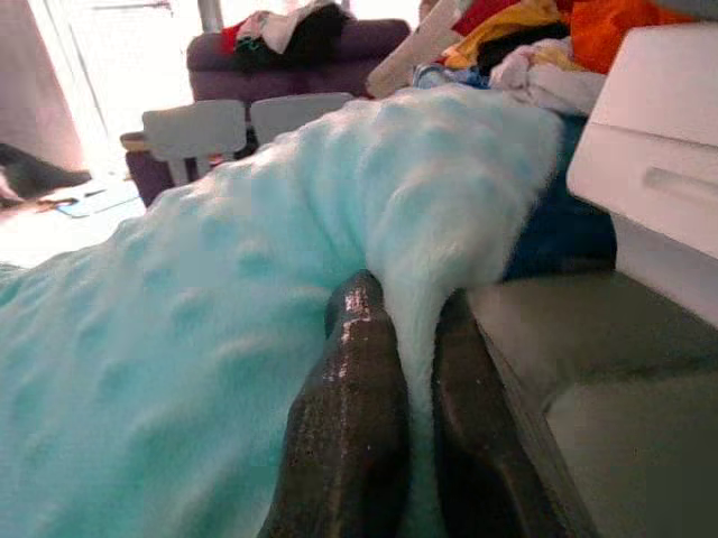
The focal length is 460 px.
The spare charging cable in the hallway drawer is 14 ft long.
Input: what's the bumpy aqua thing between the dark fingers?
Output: It's a soft, dimpled blanket or piece of plush fabric.
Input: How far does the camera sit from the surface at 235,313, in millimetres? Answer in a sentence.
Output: The surface at 235,313 lies at roughly 101 mm from the camera.
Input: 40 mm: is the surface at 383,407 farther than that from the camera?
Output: yes
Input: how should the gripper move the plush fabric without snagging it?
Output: pinch a fold, lift slowly
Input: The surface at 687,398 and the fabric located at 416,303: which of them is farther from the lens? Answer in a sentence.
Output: Comparing the surface at 687,398 with the fabric located at 416,303, the object at greater depth is the surface at 687,398.
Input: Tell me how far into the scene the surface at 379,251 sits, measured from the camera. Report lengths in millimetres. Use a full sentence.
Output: The distance from the camera to the surface at 379,251 comes out to 91 mm.
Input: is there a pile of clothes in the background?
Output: Yes, there's a heap of mixed-colour clothes at the back.
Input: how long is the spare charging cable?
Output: 14 ft
